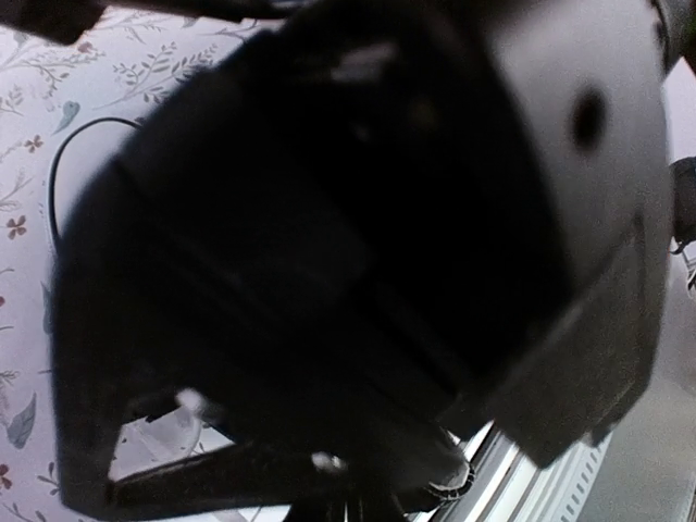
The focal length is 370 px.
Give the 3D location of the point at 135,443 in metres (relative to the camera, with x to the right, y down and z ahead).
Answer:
(-0.101, 0.090, 0.144)

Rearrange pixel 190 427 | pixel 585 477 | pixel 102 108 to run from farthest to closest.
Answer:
pixel 585 477
pixel 102 108
pixel 190 427

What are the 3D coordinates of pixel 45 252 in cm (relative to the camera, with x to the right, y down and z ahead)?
(-15.8, -0.2, 15.2)

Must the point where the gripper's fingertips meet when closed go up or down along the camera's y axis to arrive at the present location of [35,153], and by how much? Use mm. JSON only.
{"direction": "up", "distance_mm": 113}

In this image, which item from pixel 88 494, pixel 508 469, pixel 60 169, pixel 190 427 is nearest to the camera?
pixel 88 494

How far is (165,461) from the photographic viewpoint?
14.7cm

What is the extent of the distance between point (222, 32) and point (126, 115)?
4.24 inches

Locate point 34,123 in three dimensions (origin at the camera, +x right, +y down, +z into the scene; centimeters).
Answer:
(-19.4, -8.3, 16.5)

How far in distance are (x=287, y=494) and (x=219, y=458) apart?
0.053 ft

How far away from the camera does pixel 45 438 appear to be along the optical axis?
0.408 ft

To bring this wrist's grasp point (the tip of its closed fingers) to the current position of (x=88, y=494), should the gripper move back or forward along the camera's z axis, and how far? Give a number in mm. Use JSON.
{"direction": "back", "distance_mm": 48}

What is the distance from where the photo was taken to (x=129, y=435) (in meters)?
0.144

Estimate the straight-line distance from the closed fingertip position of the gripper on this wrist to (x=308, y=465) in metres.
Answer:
0.039

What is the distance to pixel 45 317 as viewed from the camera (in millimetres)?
143

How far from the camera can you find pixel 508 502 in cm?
20.7

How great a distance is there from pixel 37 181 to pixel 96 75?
0.280 ft

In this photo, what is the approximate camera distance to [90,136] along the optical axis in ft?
0.476

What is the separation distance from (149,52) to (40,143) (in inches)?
3.94

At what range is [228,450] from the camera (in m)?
0.063

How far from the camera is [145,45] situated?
212mm

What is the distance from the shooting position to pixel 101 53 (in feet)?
0.645

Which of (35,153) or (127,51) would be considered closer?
(35,153)

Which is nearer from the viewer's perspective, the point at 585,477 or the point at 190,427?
the point at 190,427

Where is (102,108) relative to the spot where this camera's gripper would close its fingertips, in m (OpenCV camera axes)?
(-0.153, -0.145, 0.094)

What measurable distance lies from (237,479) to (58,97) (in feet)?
0.822

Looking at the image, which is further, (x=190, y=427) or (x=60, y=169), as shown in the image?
(x=190, y=427)

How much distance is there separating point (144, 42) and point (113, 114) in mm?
71
